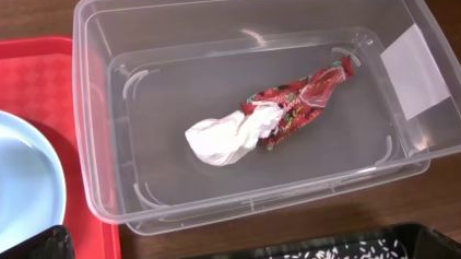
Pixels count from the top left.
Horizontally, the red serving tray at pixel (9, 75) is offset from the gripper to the left.
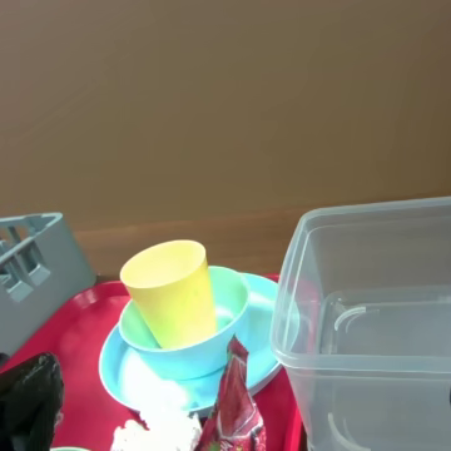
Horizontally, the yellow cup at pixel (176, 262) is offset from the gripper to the left.
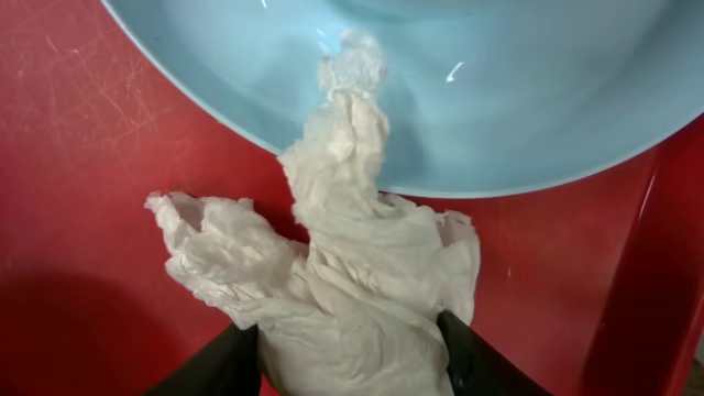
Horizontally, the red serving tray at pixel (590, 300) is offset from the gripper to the right.
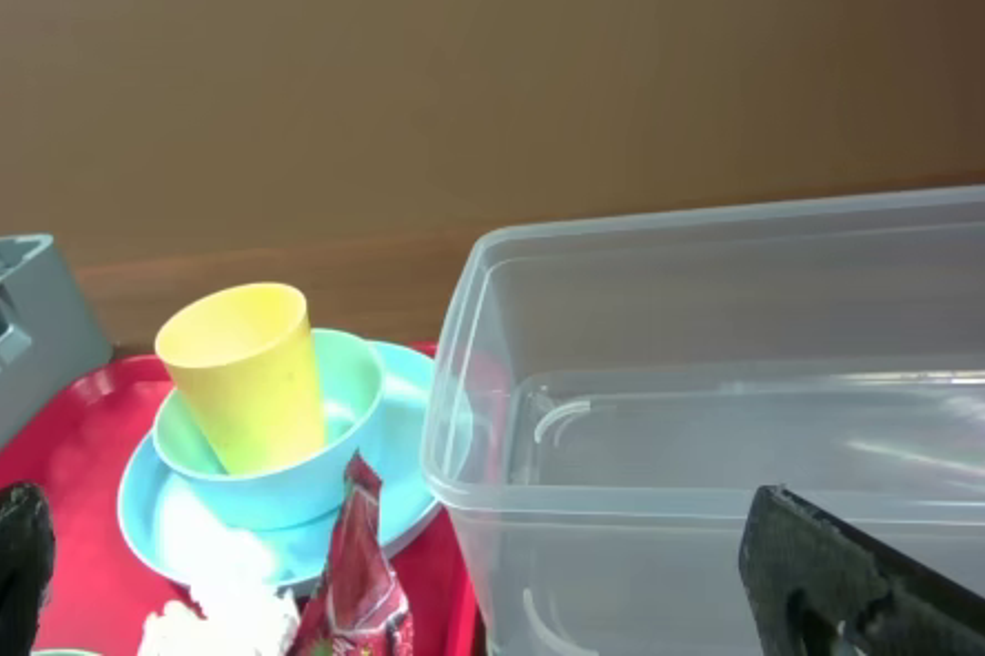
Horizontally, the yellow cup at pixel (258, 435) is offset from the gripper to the left.
